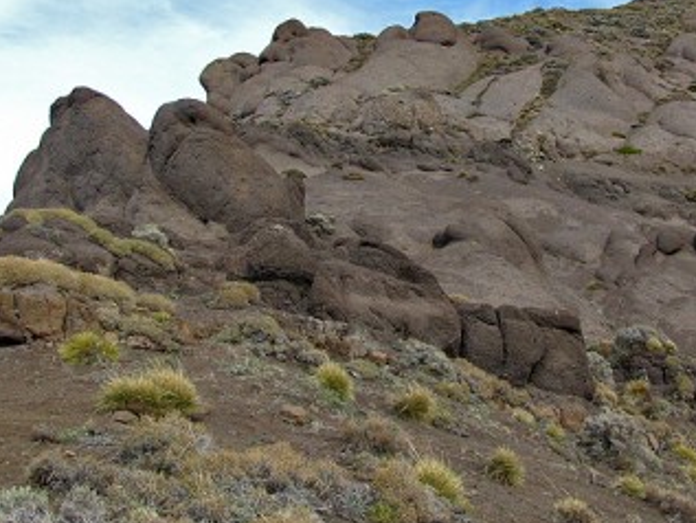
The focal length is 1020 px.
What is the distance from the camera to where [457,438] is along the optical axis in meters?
17.3

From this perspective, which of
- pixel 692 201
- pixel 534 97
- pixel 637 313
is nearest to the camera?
pixel 637 313

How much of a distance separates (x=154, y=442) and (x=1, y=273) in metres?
7.61

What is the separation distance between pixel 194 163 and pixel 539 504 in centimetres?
2124

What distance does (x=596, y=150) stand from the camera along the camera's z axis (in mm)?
55592

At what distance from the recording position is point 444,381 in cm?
2072

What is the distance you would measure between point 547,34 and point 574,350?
180ft

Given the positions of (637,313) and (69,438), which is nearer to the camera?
(69,438)

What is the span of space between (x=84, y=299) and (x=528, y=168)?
34.4 metres

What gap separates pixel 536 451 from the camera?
62.2ft

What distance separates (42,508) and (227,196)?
2499 centimetres

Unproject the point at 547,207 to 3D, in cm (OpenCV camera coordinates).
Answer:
(884, -237, 4462)

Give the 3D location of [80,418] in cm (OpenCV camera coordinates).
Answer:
(-316, 185, 1276)

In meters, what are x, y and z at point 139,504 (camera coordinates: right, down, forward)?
(-1.78, 2.08, 9.26)

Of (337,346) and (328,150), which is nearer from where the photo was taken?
(337,346)

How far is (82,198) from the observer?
34.7m

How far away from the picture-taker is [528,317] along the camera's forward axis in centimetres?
2612

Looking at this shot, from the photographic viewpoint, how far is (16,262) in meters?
17.9

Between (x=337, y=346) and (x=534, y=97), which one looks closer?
(x=337, y=346)

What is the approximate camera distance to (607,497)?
1733 cm

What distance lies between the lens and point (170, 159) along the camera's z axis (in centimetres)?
3442

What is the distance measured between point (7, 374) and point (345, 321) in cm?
863

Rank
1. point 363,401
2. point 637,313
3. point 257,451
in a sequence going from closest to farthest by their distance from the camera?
point 257,451 → point 363,401 → point 637,313
